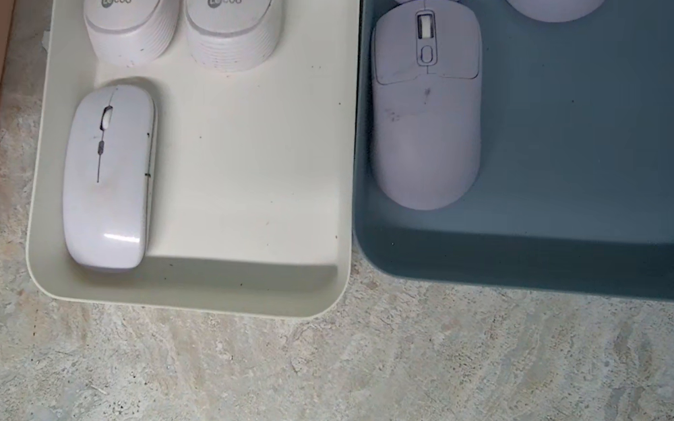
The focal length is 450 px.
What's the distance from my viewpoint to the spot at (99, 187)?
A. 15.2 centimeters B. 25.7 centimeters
B. 25.7 centimeters
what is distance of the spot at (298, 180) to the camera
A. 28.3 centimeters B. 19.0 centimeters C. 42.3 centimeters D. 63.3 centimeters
A. 28.3 centimeters
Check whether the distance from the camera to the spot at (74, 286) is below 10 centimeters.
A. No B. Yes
A. No
